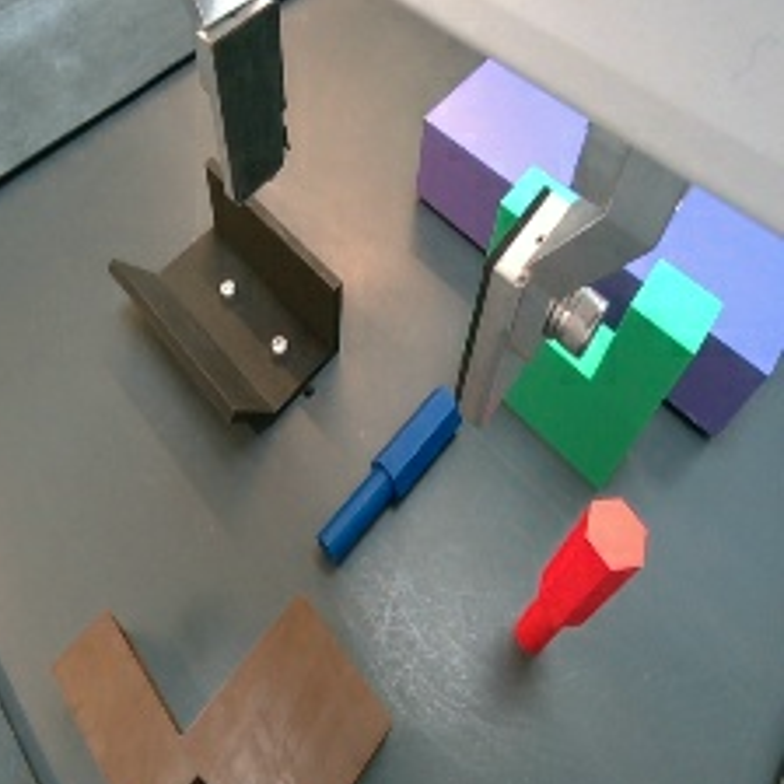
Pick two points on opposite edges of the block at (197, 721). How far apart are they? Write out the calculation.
True span ≈ 12.9 cm
Edges: (83, 730), (383, 708)
Span in pixels = √((383 - 83)² + (730 - 708)²) = 301 px
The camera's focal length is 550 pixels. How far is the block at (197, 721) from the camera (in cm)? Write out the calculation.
Depth = focal length × true span / span in pixels = 550 × 12.9 / 301 = 23.6 cm
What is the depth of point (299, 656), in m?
0.244
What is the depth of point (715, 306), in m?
0.241
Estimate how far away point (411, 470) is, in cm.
30.1
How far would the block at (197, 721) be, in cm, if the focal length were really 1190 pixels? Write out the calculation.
Depth = focal length × true span / span in pixels = 1190 × 12.9 / 301 = 51.0 cm
